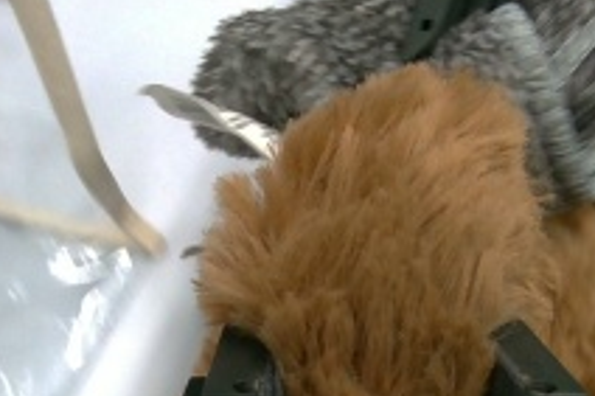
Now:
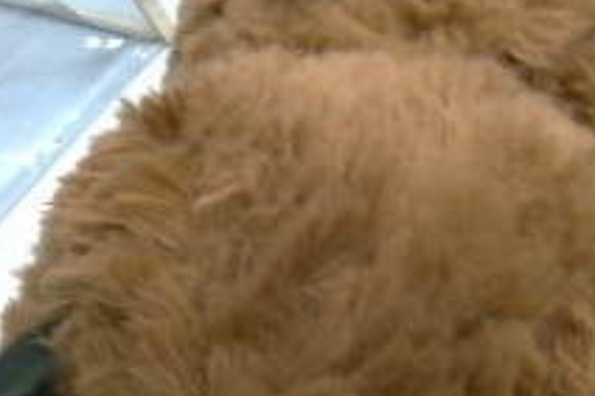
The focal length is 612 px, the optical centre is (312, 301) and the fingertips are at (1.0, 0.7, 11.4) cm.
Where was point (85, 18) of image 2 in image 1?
[66, 230]
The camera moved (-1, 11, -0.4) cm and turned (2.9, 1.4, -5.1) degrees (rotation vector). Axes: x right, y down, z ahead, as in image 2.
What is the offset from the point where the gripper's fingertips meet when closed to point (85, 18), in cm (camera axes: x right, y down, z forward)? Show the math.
In image 1: (66, 230)
Lens distortion: small
Corrected for the turn = (66, 230) rotated by (-2.9, -1.4, 5.1) degrees = (56, 238)
Shift in y = 238 − 18 = 220 px
Pixels from centre = 238 − 301 = -63 px
Depth = (focal length × move down − pixels from centre × move ahead) / shift = (612 × 11 − (-63) × (-0.4)) / 220 = (6732 − 25.2) / 220 = 6706.8 / 220 = 30.5 cm
Right of the camera = (x − centre x) × depth / focal length = (85 − 312) × 30.5 / 612 = -11.3 cm
Down from the camera = (y − centre y) × depth / focal length = (18 − 301) × 30.5 / 612 = -14.1 cm
Offset = (right, down, depth) − fingertips = (-11.3, -14.1, 30.5) − (1.0, 0.7, 11.4) = (-12.3, -14.8, 19.1) cm
Would the fingertips close on that exact spot? no
